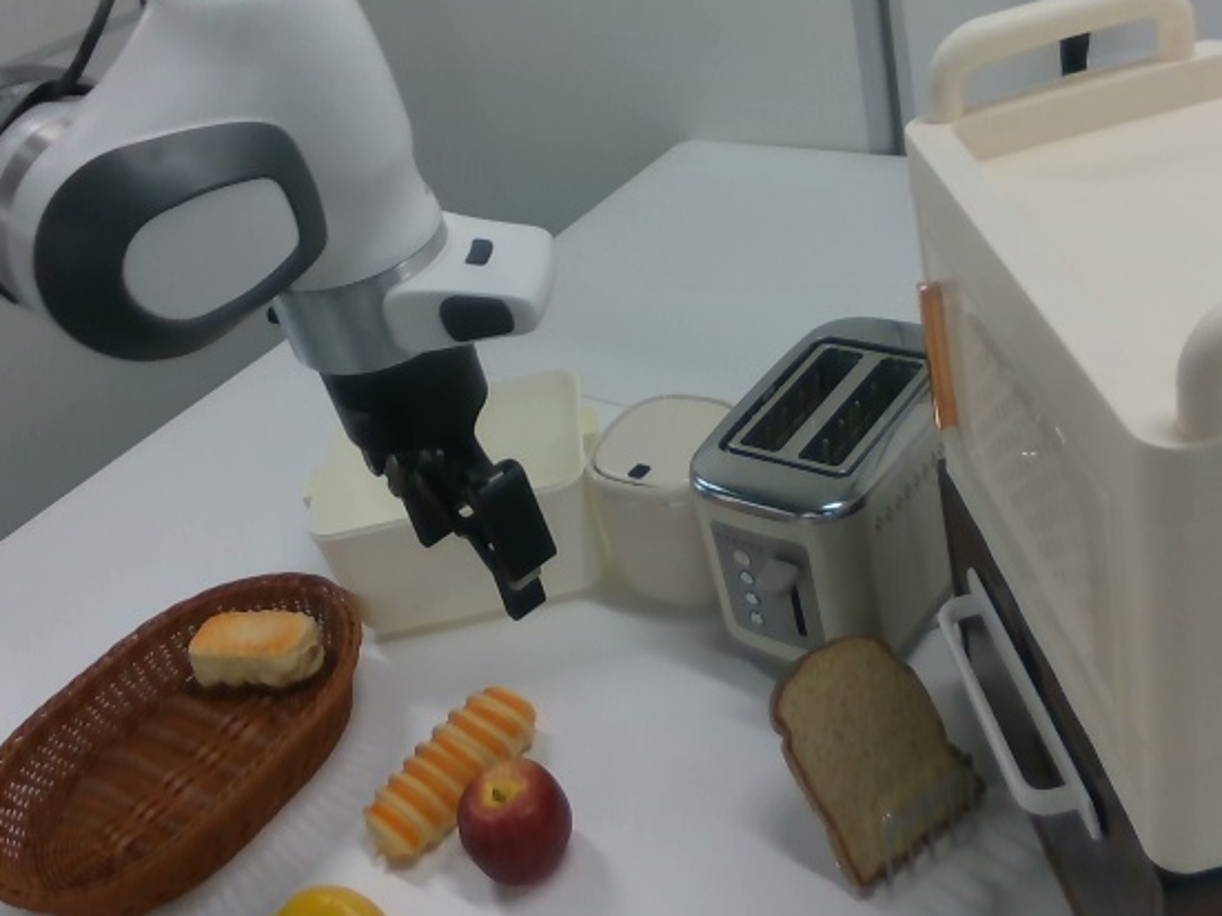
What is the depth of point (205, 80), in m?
0.52
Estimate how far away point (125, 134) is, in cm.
50.7
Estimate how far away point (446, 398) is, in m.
0.64
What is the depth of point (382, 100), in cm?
56.5
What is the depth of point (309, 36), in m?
0.53
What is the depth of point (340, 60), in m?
0.54
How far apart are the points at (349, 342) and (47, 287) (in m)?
0.14
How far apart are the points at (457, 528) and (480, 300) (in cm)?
13.7
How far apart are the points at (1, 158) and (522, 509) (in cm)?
27.3
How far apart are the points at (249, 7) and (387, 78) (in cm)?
7.0
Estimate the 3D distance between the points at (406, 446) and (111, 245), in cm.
18.9
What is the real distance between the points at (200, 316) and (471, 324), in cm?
12.5
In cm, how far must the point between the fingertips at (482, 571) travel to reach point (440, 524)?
4.5
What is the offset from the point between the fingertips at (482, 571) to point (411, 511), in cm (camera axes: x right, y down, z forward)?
-4.1, -3.2, 1.0
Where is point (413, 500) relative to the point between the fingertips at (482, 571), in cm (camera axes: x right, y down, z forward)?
-3.9, -3.9, 0.8
